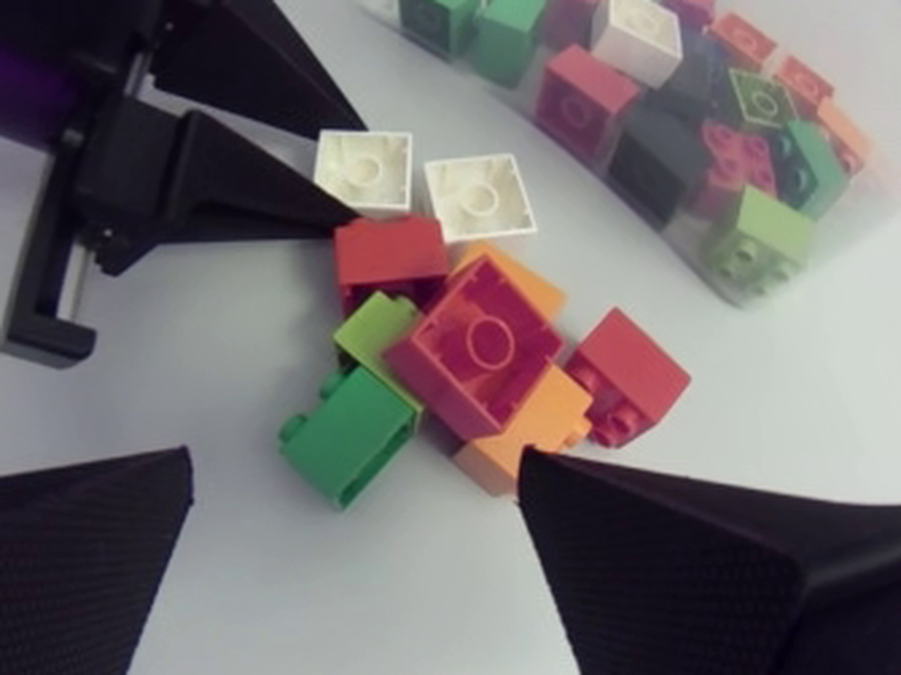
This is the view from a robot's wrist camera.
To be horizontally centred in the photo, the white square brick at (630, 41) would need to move left.
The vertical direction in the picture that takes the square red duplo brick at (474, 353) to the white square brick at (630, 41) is up.
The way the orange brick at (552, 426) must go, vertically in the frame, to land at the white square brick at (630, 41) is up.
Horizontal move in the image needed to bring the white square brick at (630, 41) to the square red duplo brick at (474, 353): left.
